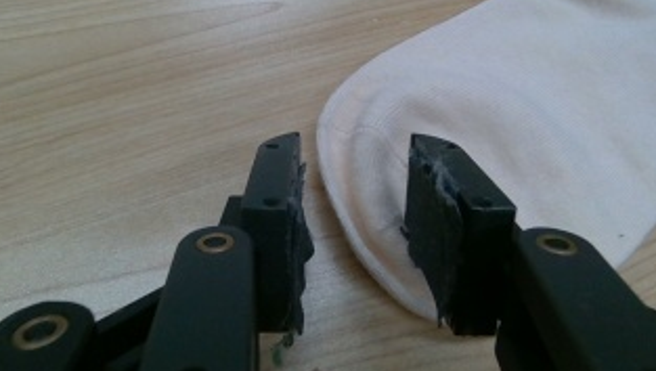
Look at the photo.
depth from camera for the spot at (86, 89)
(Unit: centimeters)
11.8 cm

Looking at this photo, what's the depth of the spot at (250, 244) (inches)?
2.7 in

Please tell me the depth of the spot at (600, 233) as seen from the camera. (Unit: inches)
4.4 in

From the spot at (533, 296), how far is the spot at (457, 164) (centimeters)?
2.7 cm

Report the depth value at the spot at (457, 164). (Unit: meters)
0.082 m

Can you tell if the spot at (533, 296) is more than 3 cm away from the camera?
yes

